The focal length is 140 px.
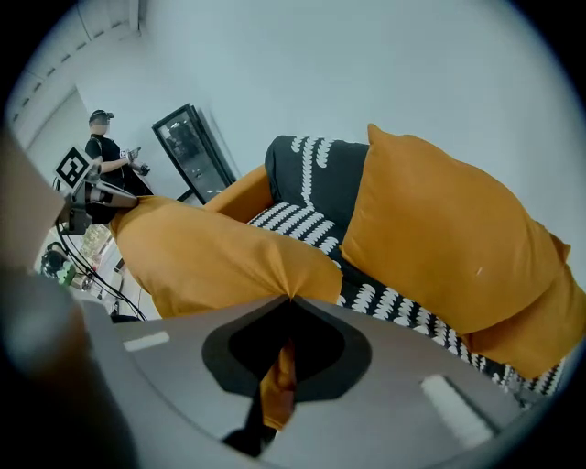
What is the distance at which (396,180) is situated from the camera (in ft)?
0.68

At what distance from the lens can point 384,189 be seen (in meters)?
0.23

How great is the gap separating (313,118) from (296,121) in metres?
0.09

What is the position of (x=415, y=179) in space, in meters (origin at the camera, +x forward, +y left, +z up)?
(0.180, -0.207, 0.086)

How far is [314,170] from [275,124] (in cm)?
33.6

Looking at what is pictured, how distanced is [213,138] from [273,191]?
1072 mm

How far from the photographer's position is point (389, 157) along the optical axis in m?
0.20

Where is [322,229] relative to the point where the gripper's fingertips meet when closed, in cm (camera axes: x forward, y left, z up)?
(44.9, -13.1, 6.0)

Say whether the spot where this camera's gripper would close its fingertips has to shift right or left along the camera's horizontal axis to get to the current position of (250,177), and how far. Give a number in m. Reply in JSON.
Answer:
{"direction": "left", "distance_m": 0.192}

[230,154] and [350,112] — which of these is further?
[230,154]

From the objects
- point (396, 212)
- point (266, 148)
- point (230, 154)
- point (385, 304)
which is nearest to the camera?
point (396, 212)

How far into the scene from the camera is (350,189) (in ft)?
1.39

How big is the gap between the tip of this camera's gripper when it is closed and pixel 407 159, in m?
0.28

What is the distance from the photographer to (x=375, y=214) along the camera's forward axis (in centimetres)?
27.4

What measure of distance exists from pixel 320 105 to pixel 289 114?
155 millimetres

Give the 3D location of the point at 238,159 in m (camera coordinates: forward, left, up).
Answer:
(1.077, 0.465, 0.617)

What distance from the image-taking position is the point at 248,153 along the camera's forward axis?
0.90 metres

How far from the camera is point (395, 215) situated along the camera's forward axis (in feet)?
0.77

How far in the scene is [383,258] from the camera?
301 mm

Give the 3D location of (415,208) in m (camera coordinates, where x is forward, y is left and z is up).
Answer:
(0.194, -0.215, 0.040)

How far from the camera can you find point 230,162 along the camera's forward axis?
1.24 meters

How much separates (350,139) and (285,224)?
413mm

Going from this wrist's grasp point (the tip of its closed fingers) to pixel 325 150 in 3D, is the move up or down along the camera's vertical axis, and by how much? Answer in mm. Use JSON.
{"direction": "up", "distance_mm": 324}

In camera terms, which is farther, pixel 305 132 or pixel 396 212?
pixel 305 132

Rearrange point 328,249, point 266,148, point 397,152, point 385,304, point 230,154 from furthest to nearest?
point 230,154 > point 266,148 > point 328,249 > point 385,304 > point 397,152

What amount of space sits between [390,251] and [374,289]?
15.9cm
